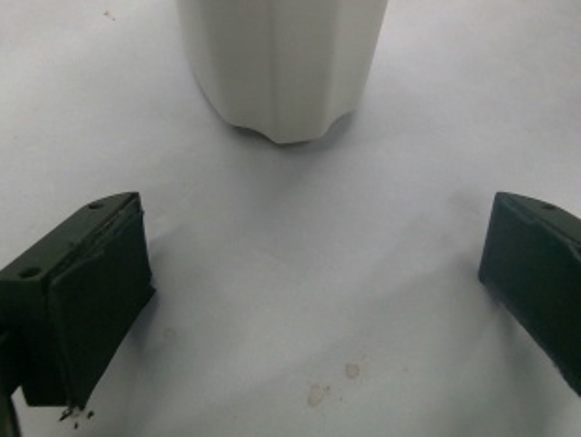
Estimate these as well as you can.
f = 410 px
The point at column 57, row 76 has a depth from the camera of 130mm.
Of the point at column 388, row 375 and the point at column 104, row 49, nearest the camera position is the point at column 388, row 375.
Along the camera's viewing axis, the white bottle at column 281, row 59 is 92mm out.
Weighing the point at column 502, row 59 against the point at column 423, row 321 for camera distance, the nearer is the point at column 423, row 321.
